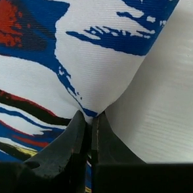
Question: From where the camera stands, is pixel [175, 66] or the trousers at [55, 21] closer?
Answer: The trousers at [55, 21]

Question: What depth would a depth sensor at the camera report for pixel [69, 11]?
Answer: 13.5 centimeters

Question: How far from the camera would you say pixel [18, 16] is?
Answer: 15.3 centimeters

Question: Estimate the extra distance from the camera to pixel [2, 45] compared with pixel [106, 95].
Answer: 2.5 centimeters

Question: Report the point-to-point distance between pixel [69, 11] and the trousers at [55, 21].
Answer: 1.0 centimeters

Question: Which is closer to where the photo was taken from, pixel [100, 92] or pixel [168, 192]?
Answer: Pixel [168, 192]

